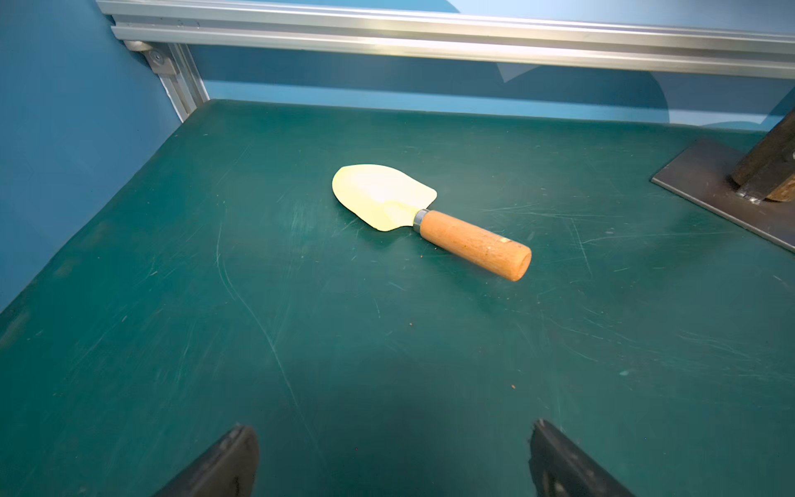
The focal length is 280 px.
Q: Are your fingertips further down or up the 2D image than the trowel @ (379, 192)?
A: down
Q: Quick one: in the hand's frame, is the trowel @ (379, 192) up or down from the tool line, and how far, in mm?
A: up 33mm
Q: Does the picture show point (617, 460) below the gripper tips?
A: yes
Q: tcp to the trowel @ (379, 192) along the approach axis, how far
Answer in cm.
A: 18.2cm
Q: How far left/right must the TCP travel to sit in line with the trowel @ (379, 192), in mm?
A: left 12mm
